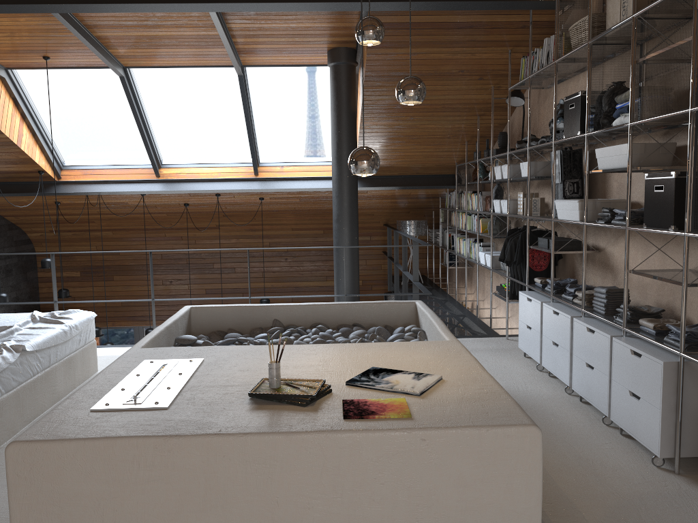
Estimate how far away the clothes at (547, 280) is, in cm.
501.4
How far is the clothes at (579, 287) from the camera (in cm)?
440.7
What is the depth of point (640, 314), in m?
3.622
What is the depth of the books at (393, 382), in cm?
264.8
